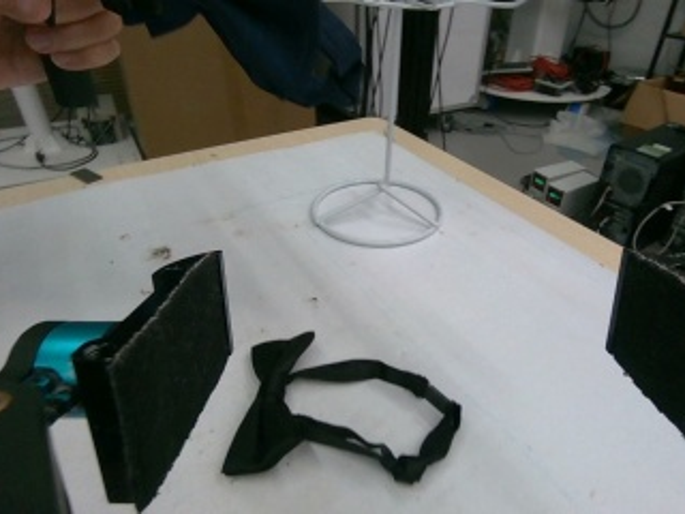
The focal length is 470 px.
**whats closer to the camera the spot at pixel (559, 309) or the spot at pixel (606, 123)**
spot at pixel (559, 309)

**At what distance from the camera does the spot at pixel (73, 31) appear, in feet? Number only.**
0.9

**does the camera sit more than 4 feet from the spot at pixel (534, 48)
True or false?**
True

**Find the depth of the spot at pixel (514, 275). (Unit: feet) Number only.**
1.3

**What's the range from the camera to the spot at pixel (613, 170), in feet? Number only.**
4.6

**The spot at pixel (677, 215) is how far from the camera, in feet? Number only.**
4.7

